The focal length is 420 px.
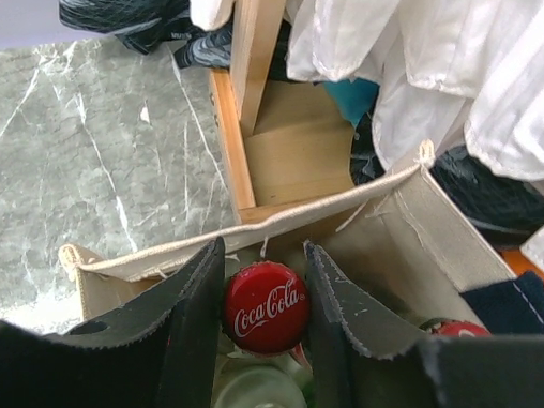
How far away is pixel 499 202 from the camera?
1.037 feet

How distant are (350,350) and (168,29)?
15.54 inches

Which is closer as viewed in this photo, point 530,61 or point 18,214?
point 530,61

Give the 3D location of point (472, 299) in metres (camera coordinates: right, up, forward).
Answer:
(0.088, -0.042, 0.179)

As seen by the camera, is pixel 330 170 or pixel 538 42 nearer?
pixel 538 42

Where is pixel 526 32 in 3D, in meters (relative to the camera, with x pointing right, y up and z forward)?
(0.092, 0.062, 0.147)

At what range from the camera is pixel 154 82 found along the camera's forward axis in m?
0.427

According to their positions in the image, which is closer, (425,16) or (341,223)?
(425,16)

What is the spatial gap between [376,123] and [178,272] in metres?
0.207

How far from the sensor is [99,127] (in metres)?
0.410

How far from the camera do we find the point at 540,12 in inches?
5.55

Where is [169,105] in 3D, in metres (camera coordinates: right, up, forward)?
(-0.103, 0.099, 0.425)

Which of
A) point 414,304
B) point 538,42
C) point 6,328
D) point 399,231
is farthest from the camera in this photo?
point 414,304

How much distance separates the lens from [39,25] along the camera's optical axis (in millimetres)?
398

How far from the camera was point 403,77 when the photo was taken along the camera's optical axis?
0.236 m

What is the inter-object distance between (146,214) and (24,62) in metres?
0.193

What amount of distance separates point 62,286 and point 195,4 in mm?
269

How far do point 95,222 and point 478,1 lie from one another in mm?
351

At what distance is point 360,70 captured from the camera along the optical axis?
0.956ft

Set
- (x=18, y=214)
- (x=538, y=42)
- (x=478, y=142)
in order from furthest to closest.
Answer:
(x=18, y=214) > (x=478, y=142) > (x=538, y=42)

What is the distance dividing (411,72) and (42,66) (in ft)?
1.209

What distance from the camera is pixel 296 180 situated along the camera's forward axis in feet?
1.373

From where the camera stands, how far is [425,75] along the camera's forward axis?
0.649 feet
